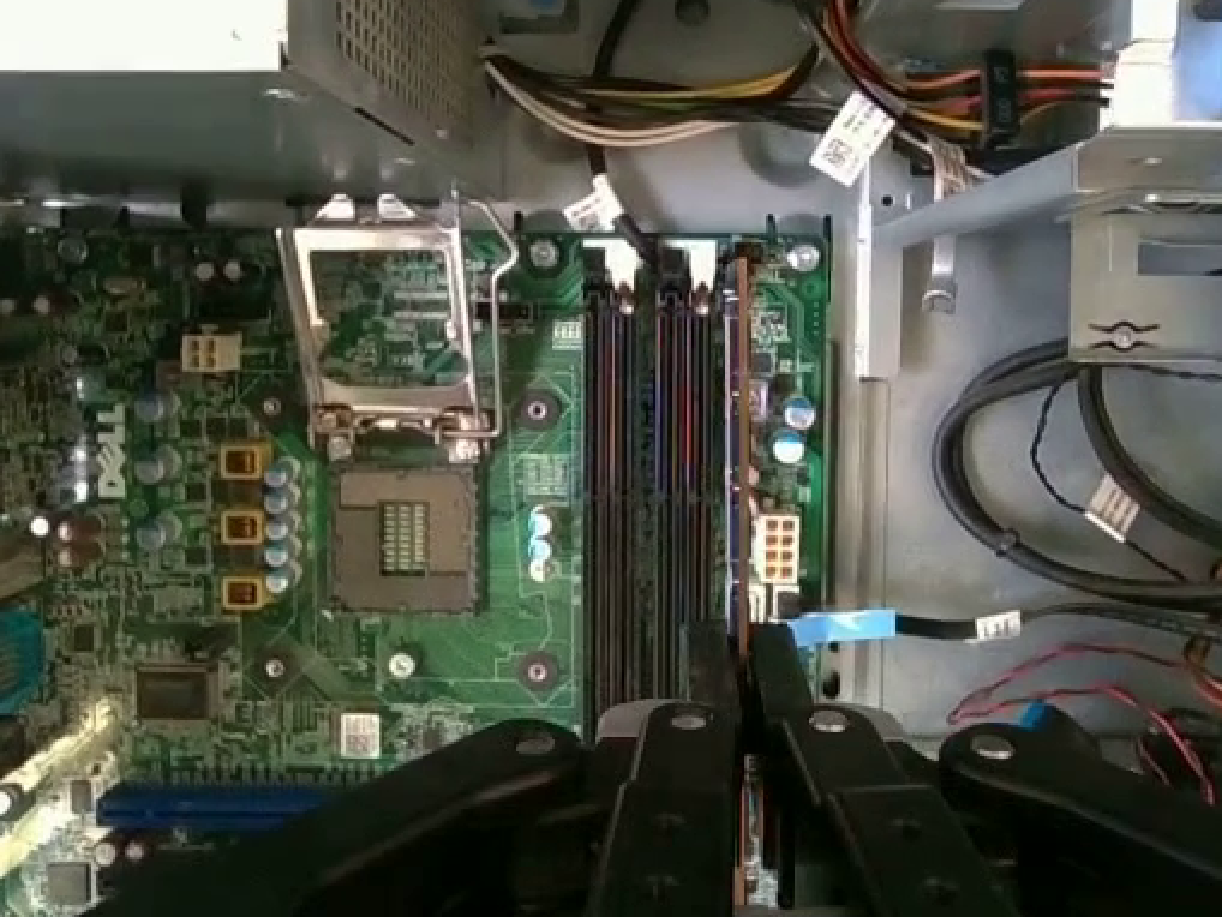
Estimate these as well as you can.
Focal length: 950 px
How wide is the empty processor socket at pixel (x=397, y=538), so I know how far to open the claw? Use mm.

40 mm

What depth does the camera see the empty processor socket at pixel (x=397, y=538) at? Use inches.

10.5 in

